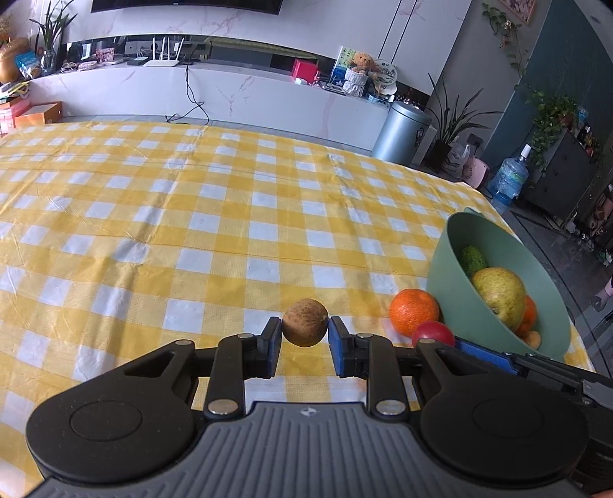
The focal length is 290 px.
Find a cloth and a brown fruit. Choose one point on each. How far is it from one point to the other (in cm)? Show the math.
Cloth: pixel (191, 229), depth ≈ 26.4 cm
Brown fruit: pixel (305, 322), depth ≈ 14.5 cm
Offset across the image ≈ 12.8 cm
Depth offset = 26.4 - 14.5 = 11.9 cm
Straight-line distance = √(offset across the image² + depth offset²) = √(12.8² + 11.9²) = 17.5 cm
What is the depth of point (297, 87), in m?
1.392
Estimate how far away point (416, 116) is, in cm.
134.7
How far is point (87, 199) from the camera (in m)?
0.249
